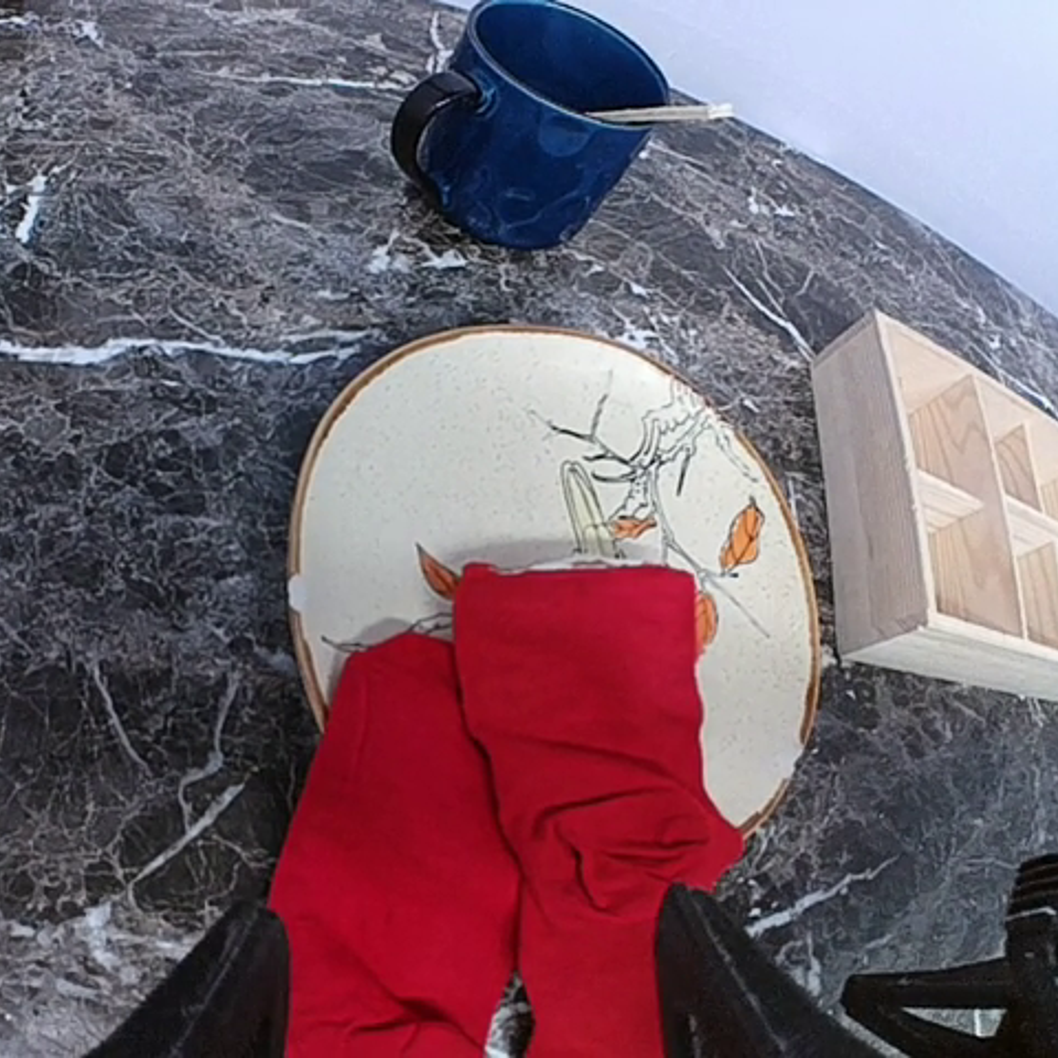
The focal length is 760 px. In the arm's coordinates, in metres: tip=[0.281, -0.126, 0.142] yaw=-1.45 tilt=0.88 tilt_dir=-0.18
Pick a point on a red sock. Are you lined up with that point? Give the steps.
Red sock: at (585, 710)
Going straight down, the gripper lands at: (322, 878)
Gap right in the picture ≈ 0.078 m
Gap up in the picture ≈ 0.051 m
Picture right, in the arm's axes = (cos(yaw), sin(yaw)) = (cos(-1.45), sin(-1.45)) = (0.121, -0.993)
Picture up, in the arm's axes = (-sin(yaw), cos(yaw)) = (0.993, 0.121)
Move = gap right × picture right + gap up × picture up = 0.078 × (0.121, -0.993) + 0.051 × (0.993, 0.121) = (0.060, -0.071) m
New position = tip + move = (0.281, -0.126) + (0.060, -0.071) = (0.341, -0.197) m
Length of the move = √(0.060² + (-0.071)²) = 0.093 m
Lined up (within 0.02 m)? 0.093 ≥ 0.02, so no
